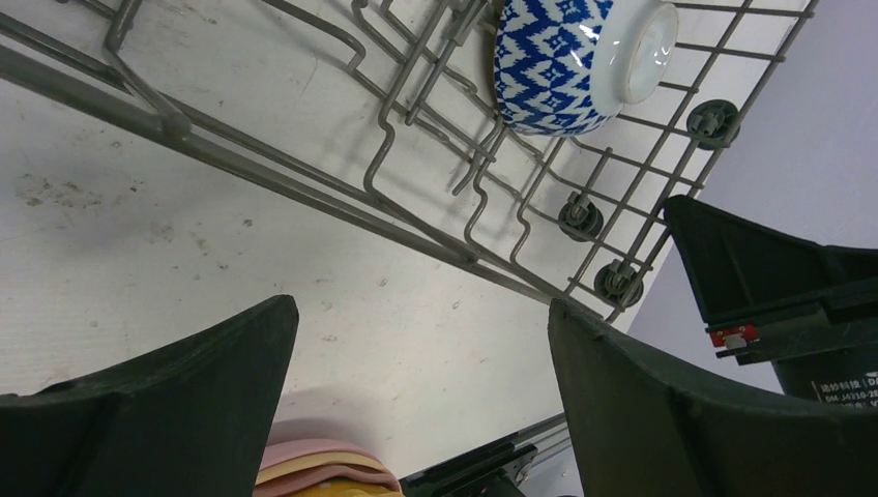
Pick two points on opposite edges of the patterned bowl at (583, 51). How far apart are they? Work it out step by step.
Physical size ≈ 9.4 cm
Edge pixels: (494, 67), (665, 67)
Size in pixels = 665 - 494 = 171 px
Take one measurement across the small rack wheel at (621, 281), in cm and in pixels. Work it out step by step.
Physical size ≈ 2.5 cm
Edge pixels: (609, 300), (631, 267)
Size in pixels = √((631 - 609)² + (300 - 267)²) = 40 px
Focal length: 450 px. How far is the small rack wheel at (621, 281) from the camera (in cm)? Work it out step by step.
Depth = focal length × physical size / size in pixels = 450 × 2.5 / 40 = 28.1 cm
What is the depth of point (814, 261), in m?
0.218
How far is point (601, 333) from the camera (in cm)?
10.5
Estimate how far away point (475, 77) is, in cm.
24.4
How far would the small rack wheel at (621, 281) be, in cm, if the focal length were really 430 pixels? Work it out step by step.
Depth = focal length × physical size / size in pixels = 430 × 2.5 / 40 = 26.9 cm
